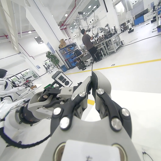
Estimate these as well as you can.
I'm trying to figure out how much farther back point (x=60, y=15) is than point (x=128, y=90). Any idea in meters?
4.23

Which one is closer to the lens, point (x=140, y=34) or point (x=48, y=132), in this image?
point (x=48, y=132)

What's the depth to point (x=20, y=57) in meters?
6.29

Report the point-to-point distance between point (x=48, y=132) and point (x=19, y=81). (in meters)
5.63

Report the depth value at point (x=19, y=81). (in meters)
5.67

